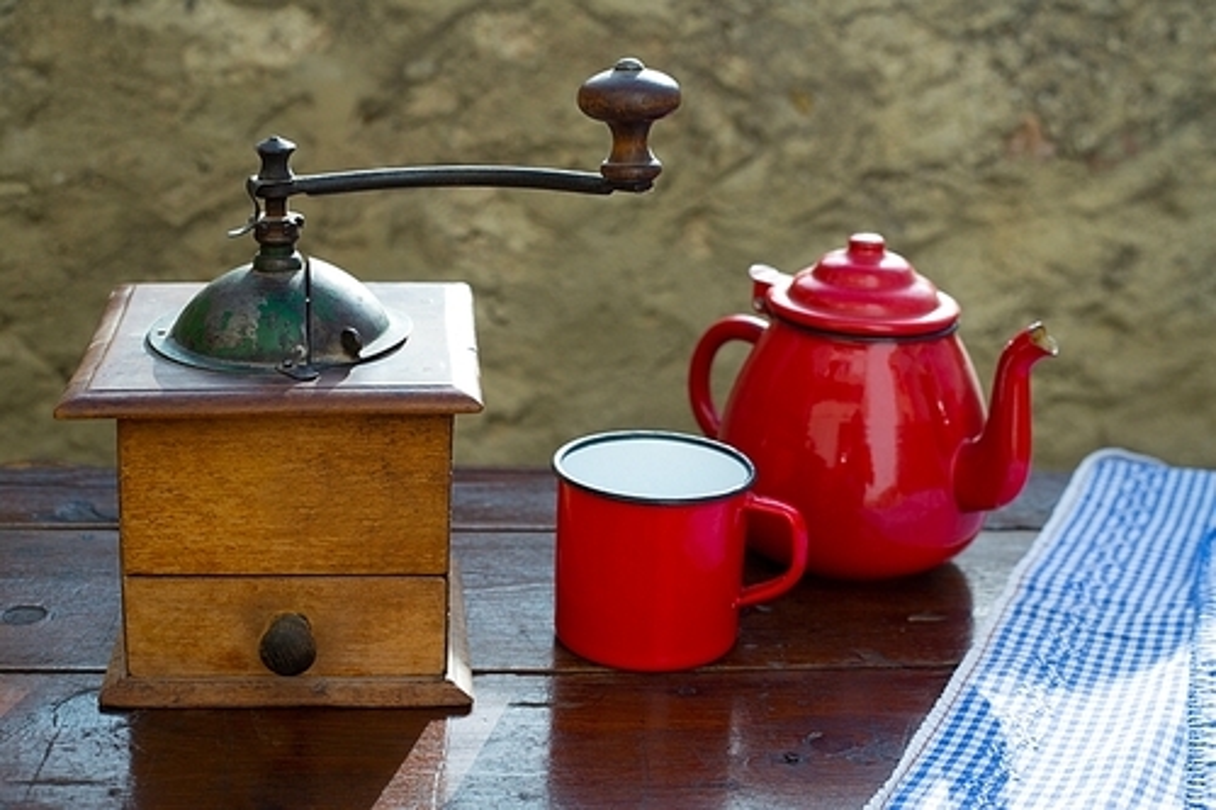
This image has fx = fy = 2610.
- How wide must the gripper open to fit around the red enamel mug at (657, 548)? Measure in cm.
= 8.8
- What is the direct line distance between the teapot lid at (864, 295) and the red enamel mug at (657, 548)? Measure in cm.
= 14.3
- What's the 3D distance the red teapot at (869, 414) to the grinder crank handle at (599, 98)? Measure in cm.
= 17.7
